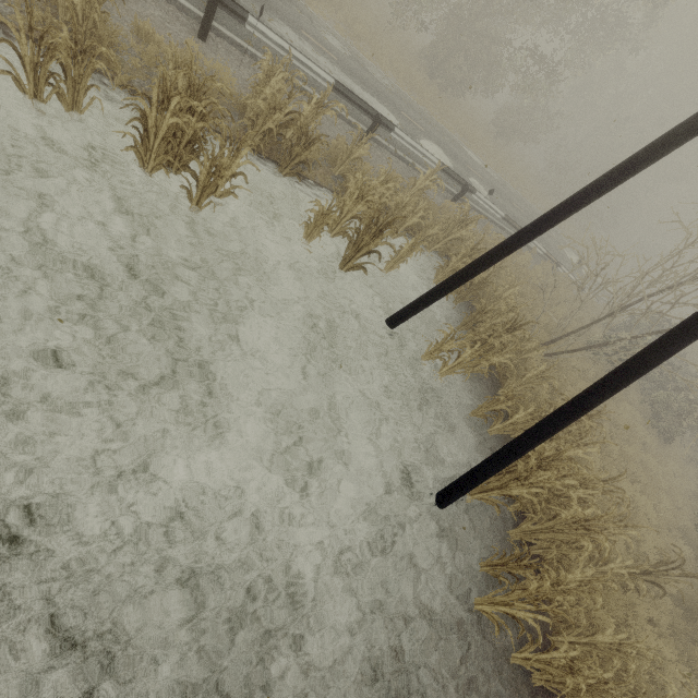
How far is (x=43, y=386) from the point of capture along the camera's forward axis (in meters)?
3.74

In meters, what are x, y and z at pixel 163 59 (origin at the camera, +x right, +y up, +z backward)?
(-3.68, 5.74, -6.91)

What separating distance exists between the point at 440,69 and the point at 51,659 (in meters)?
30.1

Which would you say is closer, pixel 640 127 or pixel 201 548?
pixel 201 548

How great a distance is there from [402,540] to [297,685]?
2.31 meters

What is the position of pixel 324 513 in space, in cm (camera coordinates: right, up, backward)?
(-35, -233, -496)

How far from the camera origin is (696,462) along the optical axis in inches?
757

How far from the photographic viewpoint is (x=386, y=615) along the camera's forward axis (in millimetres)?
4781

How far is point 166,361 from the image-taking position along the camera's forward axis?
15.3 feet

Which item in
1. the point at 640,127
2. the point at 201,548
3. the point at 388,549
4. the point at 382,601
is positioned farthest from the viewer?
the point at 640,127

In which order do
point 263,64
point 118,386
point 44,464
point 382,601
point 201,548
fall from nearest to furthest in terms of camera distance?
point 44,464, point 201,548, point 118,386, point 382,601, point 263,64

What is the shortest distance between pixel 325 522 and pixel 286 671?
1.57m

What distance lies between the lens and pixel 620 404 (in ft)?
49.4

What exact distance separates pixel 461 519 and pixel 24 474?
640 centimetres

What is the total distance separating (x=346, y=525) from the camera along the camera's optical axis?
5074mm

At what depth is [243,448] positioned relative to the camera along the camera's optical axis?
186 inches

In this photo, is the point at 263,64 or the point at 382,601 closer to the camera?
the point at 382,601

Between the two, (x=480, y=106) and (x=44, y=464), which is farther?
(x=480, y=106)

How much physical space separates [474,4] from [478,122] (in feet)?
31.1

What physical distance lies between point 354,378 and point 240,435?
2.51 meters

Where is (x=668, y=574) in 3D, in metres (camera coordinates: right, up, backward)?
(7.06, -4.99, -7.73)

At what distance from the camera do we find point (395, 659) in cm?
457
